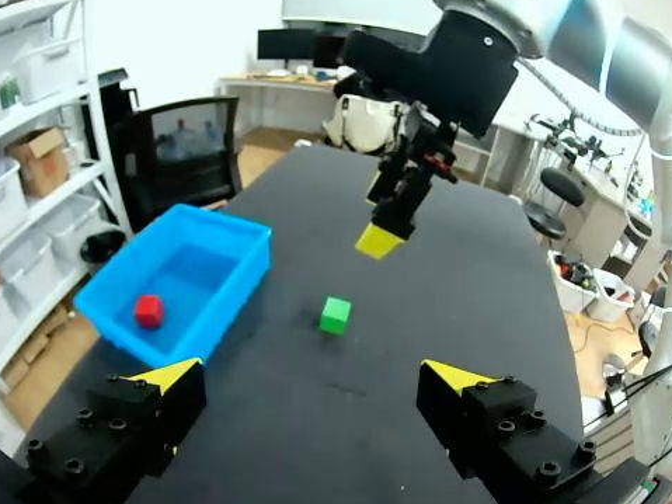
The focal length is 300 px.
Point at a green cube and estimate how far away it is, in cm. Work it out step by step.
Location: (334, 317)
Endpoints: (330, 333), (340, 299)
Size in the image = √((340 − 330)² + (333 − 299)²) = 35 px
Real size ≈ 4.3 cm
Depth = focal length × real size / size in the image = 300 × 4.3 / 35 = 36.9 cm
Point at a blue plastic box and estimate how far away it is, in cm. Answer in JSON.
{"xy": [197, 259], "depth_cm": 43.5}
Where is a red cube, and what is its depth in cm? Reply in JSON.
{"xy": [150, 310], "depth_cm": 31.6}
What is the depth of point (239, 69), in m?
2.484
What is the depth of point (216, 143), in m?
1.133
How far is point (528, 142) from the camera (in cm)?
204.6
